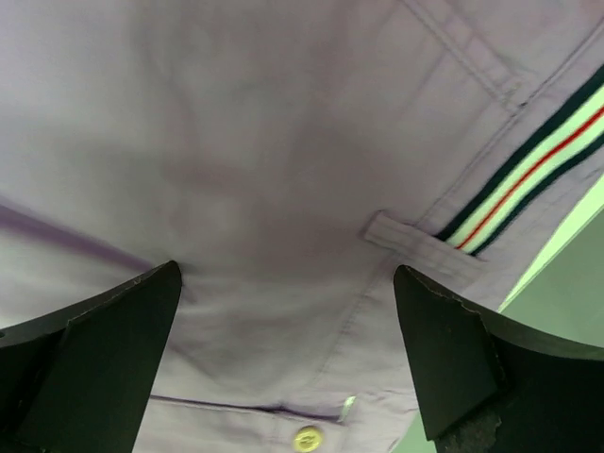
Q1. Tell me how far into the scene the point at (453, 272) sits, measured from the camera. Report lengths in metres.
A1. It's roughly 0.148 m from the lens.

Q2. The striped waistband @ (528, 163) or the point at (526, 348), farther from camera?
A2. My answer is the striped waistband @ (528, 163).

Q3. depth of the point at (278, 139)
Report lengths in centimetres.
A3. Its depth is about 12.1 cm.

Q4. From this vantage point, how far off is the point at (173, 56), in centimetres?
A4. It's roughly 10.5 cm from the lens.

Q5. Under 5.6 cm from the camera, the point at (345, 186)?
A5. no

